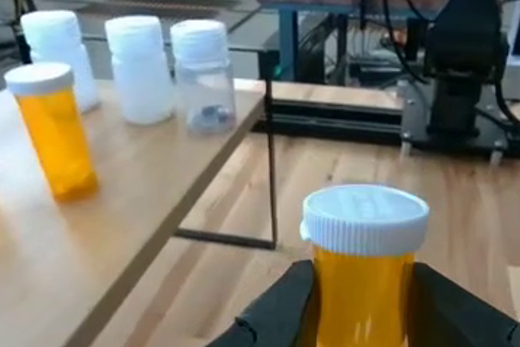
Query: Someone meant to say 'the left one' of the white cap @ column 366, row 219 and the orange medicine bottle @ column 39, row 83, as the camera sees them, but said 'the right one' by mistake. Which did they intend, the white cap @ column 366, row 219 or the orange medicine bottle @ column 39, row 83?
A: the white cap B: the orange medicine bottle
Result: B
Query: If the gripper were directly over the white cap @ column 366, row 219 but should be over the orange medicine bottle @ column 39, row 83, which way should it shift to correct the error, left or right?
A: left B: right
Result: A
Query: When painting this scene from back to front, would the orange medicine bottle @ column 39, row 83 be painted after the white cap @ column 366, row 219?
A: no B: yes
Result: A
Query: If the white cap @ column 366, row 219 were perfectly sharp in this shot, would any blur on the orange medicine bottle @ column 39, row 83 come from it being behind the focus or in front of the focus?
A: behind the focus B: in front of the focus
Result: A
